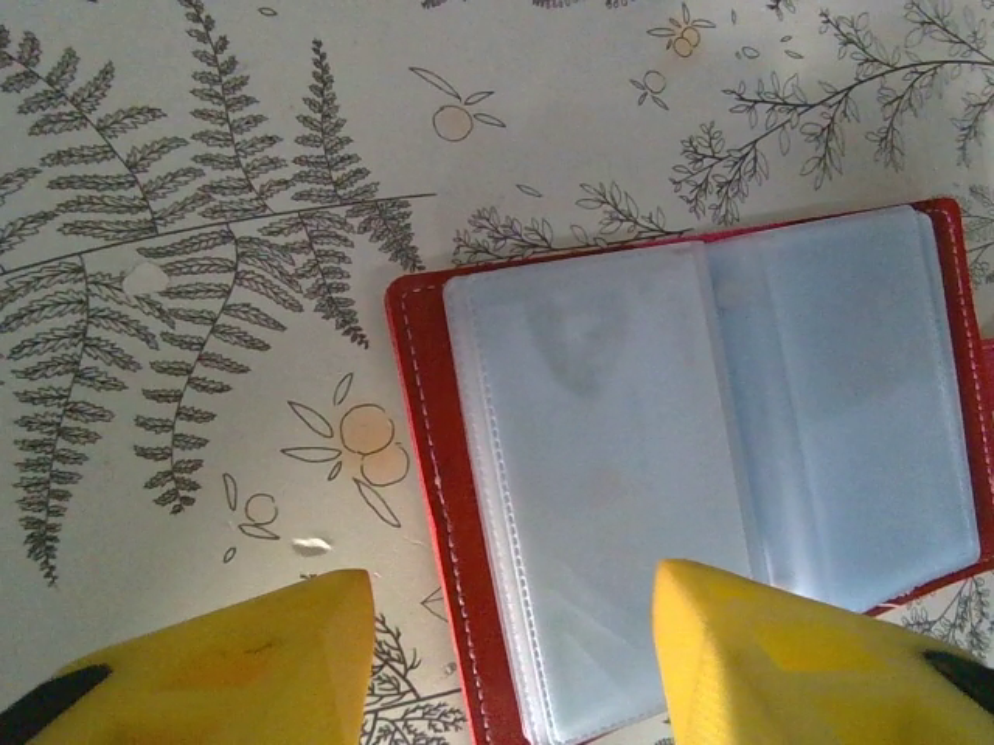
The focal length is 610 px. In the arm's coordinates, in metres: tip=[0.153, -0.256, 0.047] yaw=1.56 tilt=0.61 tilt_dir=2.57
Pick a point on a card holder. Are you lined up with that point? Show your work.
Card holder: at (736, 404)
Going straight down, the gripper lands at: (467, 556)
Gap right in the image ~ 0.063 m
Gap up in the image ~ 0.030 m
Image right, in the arm's axes = (cos(yaw), sin(yaw)) = (cos(1.56), sin(1.56)) = (0.011, 1.000)
Image up, in the arm's axes = (-sin(yaw), cos(yaw)) = (-1.000, 0.011)
Move = gap right * image right + gap up * image up = 0.063 * (0.011, 1.000) + 0.030 * (-1.000, 0.011) = (-0.029, 0.063) m
Target = tip + move = (0.153, -0.256) + (-0.029, 0.063) = (0.124, -0.193) m
Length of the move = sqrt((-0.029)**2 + 0.063**2) = 0.069 m
Lined up (within 0.02 m)? 0.069 >= 0.02, so no
